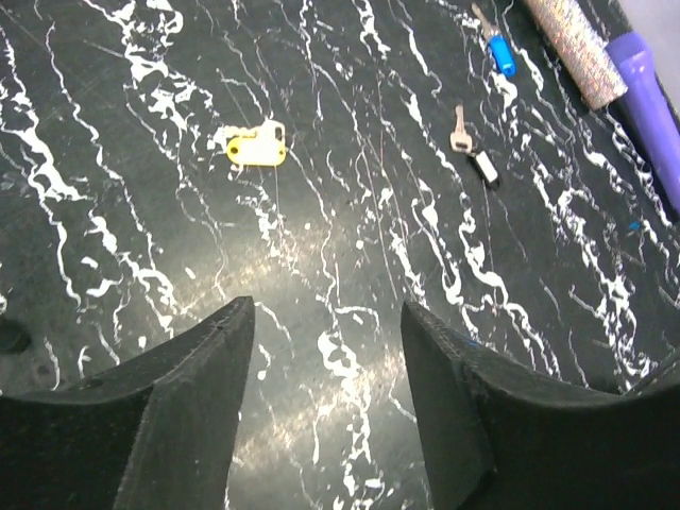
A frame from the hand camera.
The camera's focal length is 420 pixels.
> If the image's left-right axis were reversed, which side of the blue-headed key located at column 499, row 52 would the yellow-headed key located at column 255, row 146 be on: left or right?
right
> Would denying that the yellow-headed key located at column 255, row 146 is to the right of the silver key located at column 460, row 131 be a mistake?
no
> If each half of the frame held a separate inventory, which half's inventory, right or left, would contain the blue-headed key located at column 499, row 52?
right
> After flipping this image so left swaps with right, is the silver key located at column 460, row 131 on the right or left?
left
